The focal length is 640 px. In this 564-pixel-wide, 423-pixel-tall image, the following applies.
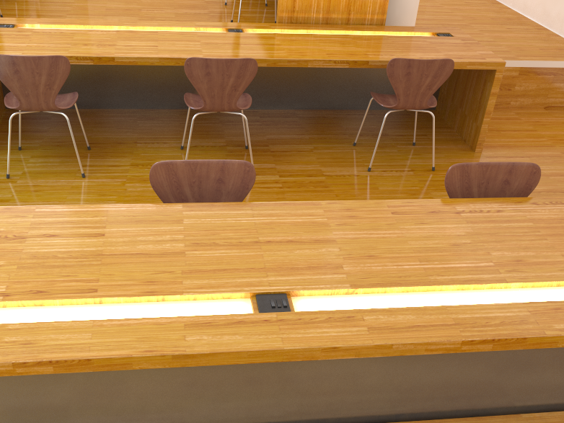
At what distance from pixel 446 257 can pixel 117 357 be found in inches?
42.7

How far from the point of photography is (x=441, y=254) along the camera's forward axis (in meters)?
2.09

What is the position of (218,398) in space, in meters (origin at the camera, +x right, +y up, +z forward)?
(-0.17, -0.51, 1.73)

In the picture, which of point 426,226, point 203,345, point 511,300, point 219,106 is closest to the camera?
point 203,345

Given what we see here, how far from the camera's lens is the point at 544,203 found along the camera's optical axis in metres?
2.44

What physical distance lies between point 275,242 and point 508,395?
0.84 m

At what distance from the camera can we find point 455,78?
4538 mm

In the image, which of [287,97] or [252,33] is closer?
[252,33]

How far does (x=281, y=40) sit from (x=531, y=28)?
2.75m

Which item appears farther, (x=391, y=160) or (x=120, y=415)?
(x=391, y=160)

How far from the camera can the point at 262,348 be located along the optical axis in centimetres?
164

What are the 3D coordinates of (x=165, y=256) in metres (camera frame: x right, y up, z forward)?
(-0.36, -0.14, 1.96)

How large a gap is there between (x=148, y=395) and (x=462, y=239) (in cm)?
115

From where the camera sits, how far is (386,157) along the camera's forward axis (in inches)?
162

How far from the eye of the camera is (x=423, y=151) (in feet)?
13.8

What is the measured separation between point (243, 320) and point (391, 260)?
563 mm

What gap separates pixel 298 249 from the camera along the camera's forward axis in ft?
6.72

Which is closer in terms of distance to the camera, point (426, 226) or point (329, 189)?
point (426, 226)

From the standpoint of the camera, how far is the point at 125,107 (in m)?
4.47

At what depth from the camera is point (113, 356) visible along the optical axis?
5.17 feet

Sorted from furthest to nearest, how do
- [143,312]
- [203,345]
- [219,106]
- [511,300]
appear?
[219,106], [511,300], [143,312], [203,345]

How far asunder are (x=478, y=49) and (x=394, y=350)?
297cm

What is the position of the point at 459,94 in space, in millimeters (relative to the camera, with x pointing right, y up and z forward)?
(1217, 807, 4487)
